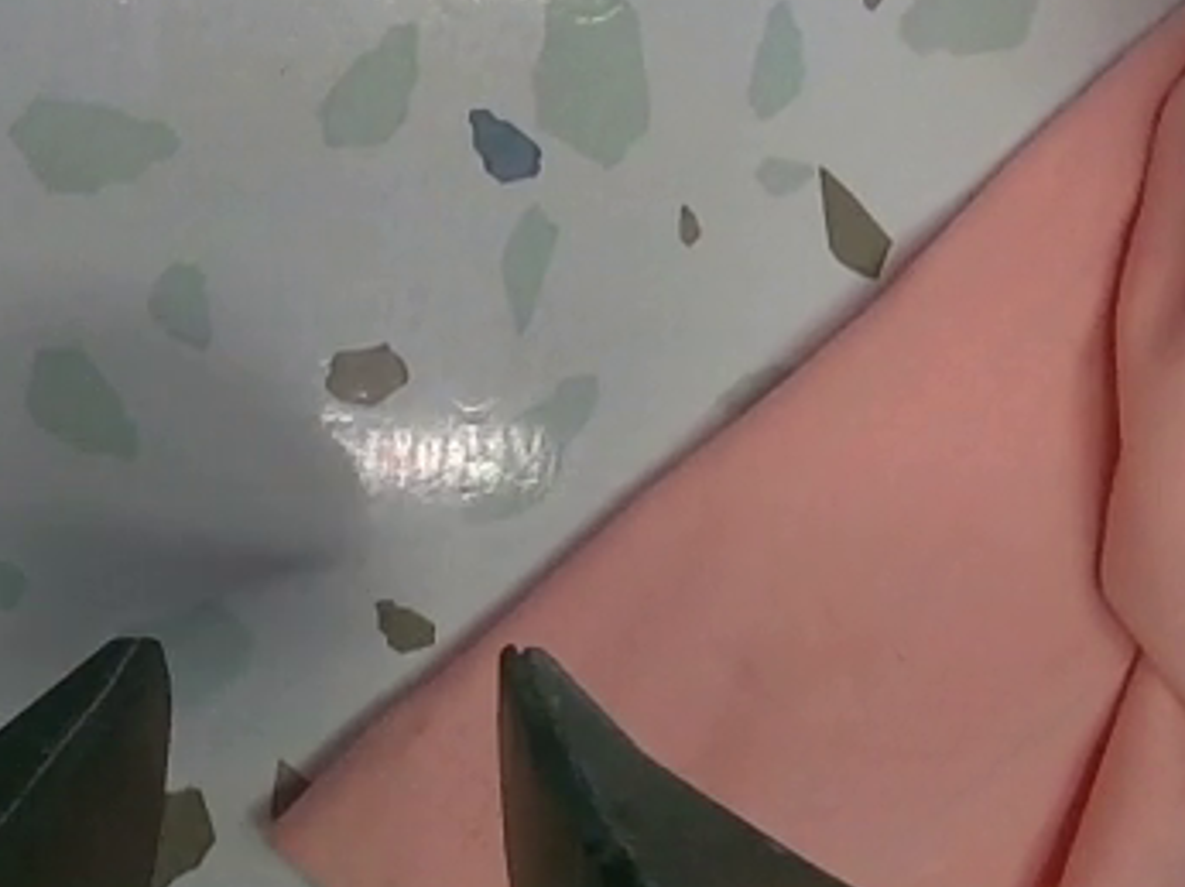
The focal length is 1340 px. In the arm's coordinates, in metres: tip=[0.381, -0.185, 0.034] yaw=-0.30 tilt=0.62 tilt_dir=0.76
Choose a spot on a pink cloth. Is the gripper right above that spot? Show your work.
Pink cloth: pixel (1059, 611)
Spot straight below the gripper: (277, 593)
Error right in the picture ~ 0.133 m
Error up in the picture ~ -0.024 m
Picture right, in the arm's axes = (cos(yaw), sin(yaw)) = (cos(-0.30), sin(-0.30)) = (0.955, -0.296)
Picture up, in the arm's axes = (-sin(yaw), cos(yaw)) = (0.296, 0.955)
Move = error right * picture right + error up * picture up = 0.133 * (0.955, -0.296) + (-0.024) * (0.296, 0.955) = (0.120, -0.062) m
New position = tip + move = (0.381, -0.185) + (0.120, -0.062) = (0.501, -0.247) m
Length of the move = sqrt(0.120**2 + (-0.062)**2) = 0.135 m
Lined up (within 0.02 m)? 0.135 >= 0.02, so no
